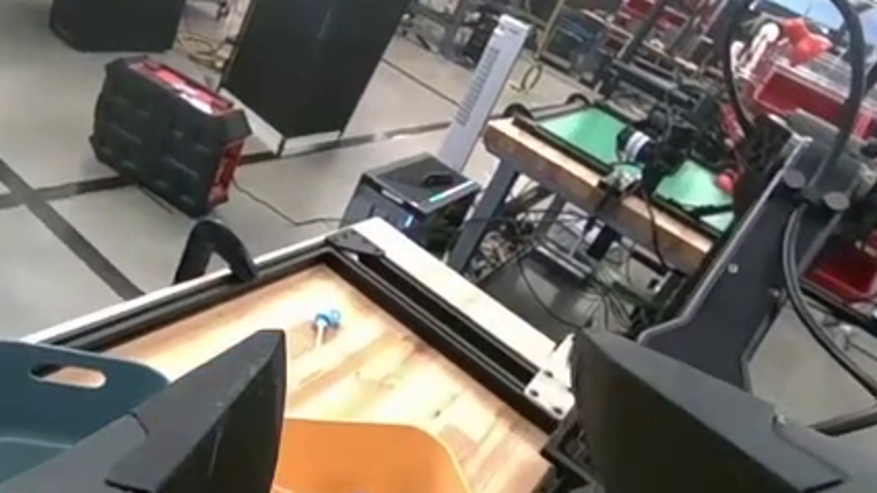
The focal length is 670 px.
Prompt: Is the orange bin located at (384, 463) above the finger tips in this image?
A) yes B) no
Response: B) no

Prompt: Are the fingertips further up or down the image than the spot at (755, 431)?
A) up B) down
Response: A) up

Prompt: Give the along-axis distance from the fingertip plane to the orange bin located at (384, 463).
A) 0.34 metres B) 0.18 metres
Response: A) 0.34 metres

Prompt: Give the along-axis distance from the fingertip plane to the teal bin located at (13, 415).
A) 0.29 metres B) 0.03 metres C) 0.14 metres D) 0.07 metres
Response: A) 0.29 metres

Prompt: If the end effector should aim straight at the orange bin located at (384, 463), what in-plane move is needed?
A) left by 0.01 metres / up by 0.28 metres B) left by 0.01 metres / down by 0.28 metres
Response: B) left by 0.01 metres / down by 0.28 metres

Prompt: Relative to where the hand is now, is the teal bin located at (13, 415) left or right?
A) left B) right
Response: A) left

